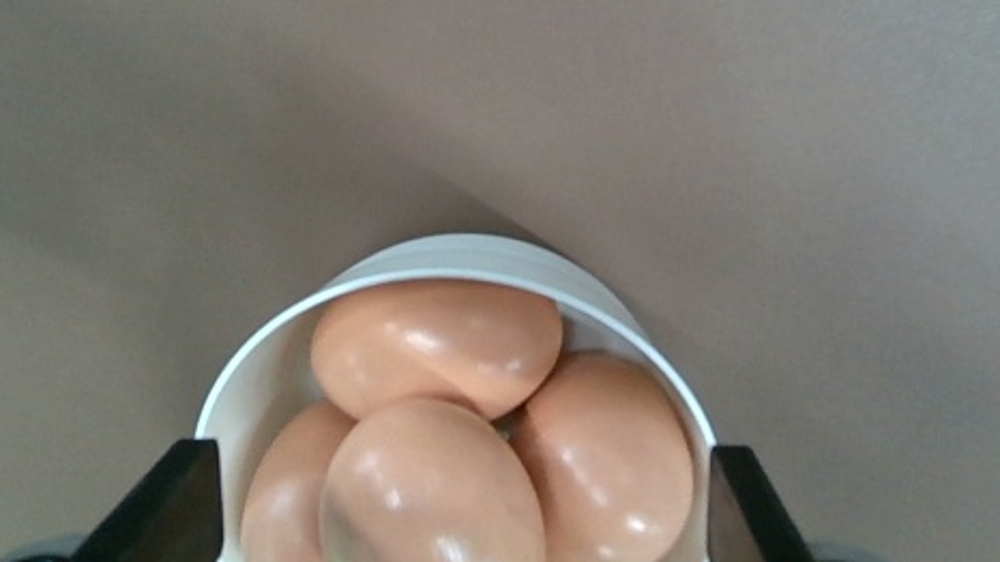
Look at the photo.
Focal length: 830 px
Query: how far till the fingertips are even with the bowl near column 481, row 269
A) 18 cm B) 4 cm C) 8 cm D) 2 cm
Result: D)
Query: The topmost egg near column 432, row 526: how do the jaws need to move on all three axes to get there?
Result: Left by 1 cm / down by 1 cm / back by 1 cm
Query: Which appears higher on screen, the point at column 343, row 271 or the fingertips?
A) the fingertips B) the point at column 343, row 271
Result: B)
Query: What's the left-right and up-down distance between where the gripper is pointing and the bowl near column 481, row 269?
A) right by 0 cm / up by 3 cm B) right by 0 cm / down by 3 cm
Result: A)
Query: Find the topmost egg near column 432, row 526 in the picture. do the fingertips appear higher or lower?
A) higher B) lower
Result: A)
